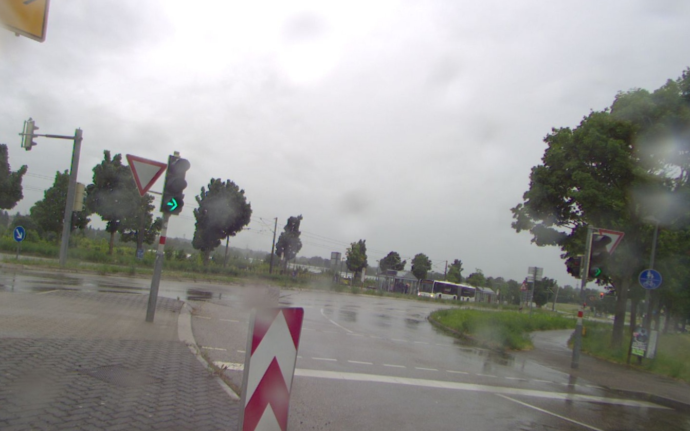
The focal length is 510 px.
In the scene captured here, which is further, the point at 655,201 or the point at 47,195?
the point at 47,195

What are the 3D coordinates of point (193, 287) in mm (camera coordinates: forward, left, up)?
(21532, 6627, -3008)

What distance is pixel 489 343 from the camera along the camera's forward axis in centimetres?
1616

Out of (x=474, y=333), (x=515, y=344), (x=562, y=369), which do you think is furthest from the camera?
(x=474, y=333)

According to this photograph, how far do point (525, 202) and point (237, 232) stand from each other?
35193 mm

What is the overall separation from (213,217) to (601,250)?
40.8 meters

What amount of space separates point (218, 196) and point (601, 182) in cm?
3670

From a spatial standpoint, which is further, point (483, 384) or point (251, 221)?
point (251, 221)

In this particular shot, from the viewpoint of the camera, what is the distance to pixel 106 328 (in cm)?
832

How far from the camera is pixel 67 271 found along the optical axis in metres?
19.1

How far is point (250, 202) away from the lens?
50671mm

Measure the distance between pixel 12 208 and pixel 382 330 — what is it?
34.2 m

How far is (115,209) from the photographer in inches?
1638

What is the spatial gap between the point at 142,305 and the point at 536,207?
635 inches

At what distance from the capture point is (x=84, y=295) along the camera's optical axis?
1179 cm

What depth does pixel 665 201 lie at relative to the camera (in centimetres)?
1776

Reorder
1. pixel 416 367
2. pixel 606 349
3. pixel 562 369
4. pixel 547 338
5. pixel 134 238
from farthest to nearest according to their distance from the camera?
pixel 134 238 > pixel 547 338 > pixel 606 349 > pixel 562 369 > pixel 416 367

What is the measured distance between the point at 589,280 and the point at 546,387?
4698 millimetres

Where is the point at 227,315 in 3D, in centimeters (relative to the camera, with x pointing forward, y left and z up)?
(1351, 325, -263)

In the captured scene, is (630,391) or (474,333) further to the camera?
(474,333)

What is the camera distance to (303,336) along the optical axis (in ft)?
38.1

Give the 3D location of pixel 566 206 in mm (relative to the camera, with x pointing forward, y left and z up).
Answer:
(20172, -8341, 264)

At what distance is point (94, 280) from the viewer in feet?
58.3
